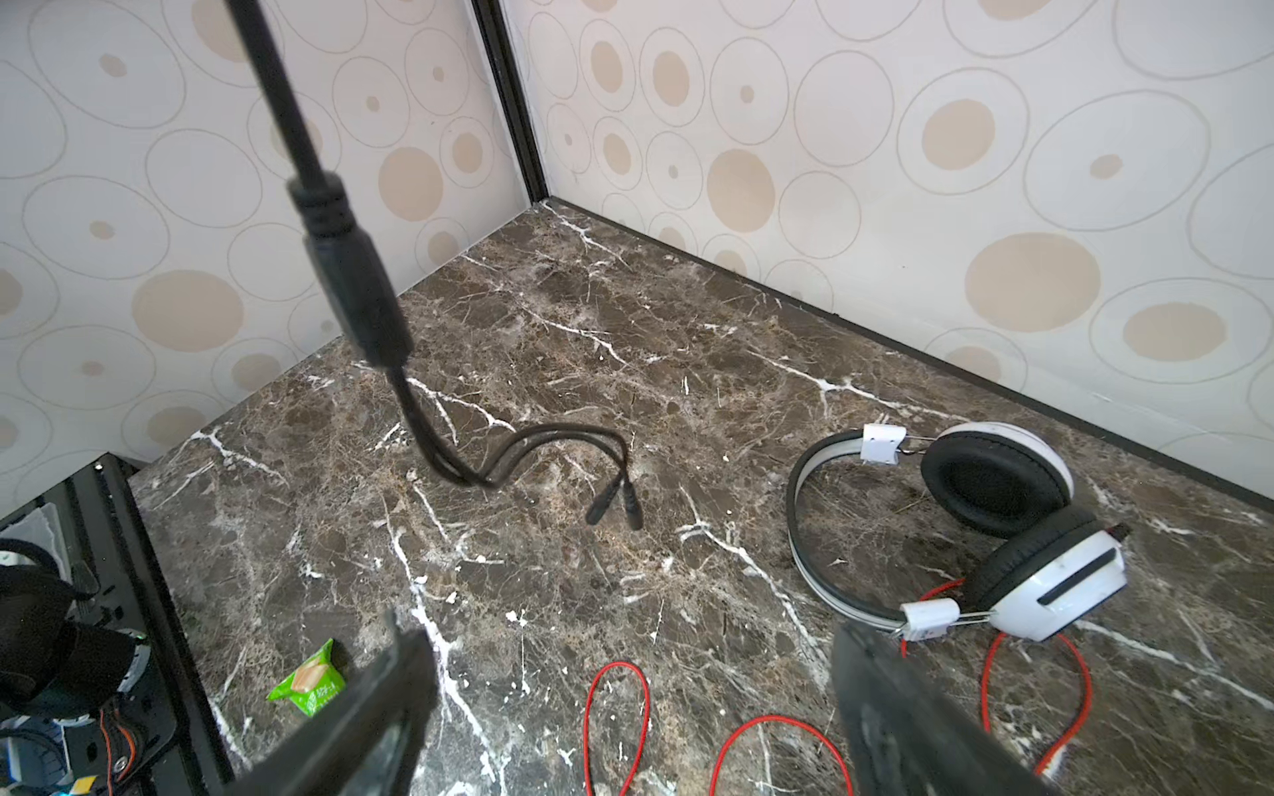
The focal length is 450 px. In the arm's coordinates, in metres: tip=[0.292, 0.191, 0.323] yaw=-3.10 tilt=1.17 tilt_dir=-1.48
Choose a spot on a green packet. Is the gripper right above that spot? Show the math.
Green packet: at (312, 686)
Where the gripper would land: (675, 754)
Offset right in the picture ≈ -0.289 m
Offset up in the picture ≈ 0.042 m
Picture right, in the arm's axes = (cos(yaw), sin(yaw)) = (cos(-3.10), sin(-3.10)) = (-0.999, -0.042)
Picture up, in the arm's axes = (-sin(yaw), cos(yaw)) = (0.042, -0.999)
Move = offset right × picture right + offset up × picture up = -0.289 × (-0.999, -0.042) + 0.042 × (0.042, -0.999) = (0.290, -0.030) m
New position = tip + move = (0.292, 0.191) + (0.290, -0.030) = (0.582, 0.161) m
Length of the move = √(0.290² + (-0.030)²) = 0.292 m
Lined up (within 0.02 m)? 0.292 ≥ 0.02, so no
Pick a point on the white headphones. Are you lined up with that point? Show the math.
White headphones: at (997, 476)
Where the gripper would land: (675, 754)
Offset right in the picture ≈ 0.269 m
Offset up in the picture ≈ 0.159 m
Picture right, in the arm's axes = (cos(yaw), sin(yaw)) = (cos(-3.10), sin(-3.10)) = (-0.999, -0.042)
Picture up, in the arm's axes = (-sin(yaw), cos(yaw)) = (0.042, -0.999)
Move = offset right × picture right + offset up × picture up = 0.269 × (-0.999, -0.042) + 0.159 × (0.042, -0.999) = (-0.262, -0.170) m
New position = tip + move = (0.292, 0.191) + (-0.262, -0.170) = (0.030, 0.021) m
Length of the move = √((-0.262)² + (-0.170)²) = 0.312 m
Lined up (within 0.02 m)? 0.312 ≥ 0.02, so no
